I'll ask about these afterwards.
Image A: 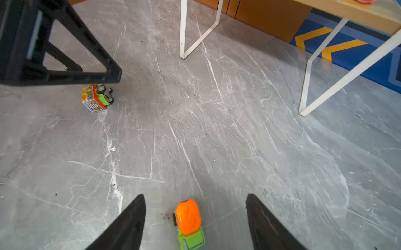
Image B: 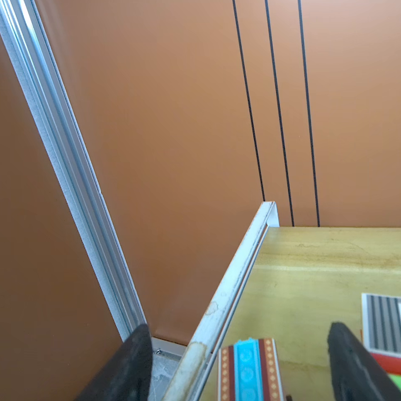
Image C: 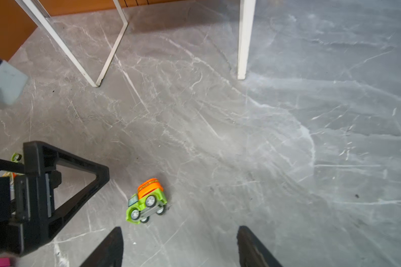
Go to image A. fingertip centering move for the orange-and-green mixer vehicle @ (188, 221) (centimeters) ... 1 to the left; 7 down
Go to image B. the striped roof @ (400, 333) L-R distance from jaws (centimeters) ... 6 to the right
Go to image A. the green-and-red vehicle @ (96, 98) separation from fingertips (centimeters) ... 22
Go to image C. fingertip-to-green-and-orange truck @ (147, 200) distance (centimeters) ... 11
